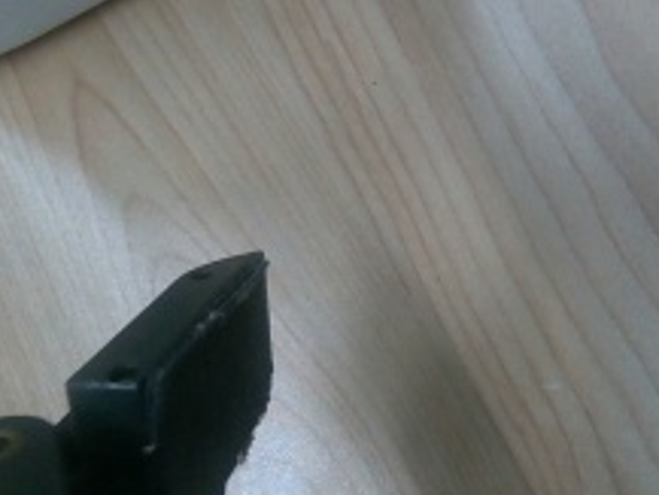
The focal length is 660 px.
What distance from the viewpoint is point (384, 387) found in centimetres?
14.5

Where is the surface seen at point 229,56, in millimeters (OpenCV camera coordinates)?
(-23, -45, 162)

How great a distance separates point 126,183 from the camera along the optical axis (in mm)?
161

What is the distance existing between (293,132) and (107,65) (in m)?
0.047

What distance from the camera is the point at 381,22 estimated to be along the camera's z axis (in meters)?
0.158

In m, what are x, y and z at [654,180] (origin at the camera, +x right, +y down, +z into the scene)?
(0.075, -0.016, 0.143)

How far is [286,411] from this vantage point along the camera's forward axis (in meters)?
0.147

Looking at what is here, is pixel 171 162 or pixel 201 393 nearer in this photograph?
pixel 201 393

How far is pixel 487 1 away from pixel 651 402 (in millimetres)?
101

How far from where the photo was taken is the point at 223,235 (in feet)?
0.511

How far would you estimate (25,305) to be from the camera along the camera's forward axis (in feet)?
0.525

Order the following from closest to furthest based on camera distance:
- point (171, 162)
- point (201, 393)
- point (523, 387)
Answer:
point (201, 393)
point (523, 387)
point (171, 162)

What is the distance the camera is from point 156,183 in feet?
0.525

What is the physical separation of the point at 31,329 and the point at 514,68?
12.5 cm

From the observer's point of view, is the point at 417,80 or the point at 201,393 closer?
the point at 201,393

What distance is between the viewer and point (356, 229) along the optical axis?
151mm

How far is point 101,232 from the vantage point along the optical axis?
0.525 ft

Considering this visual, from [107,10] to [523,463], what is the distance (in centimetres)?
14.3

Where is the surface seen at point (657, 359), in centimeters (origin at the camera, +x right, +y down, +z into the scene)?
(7.3, 2.5, 13.6)

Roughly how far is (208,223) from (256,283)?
0.065m

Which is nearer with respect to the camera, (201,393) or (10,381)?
(201,393)

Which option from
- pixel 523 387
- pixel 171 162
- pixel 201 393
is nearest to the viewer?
pixel 201 393
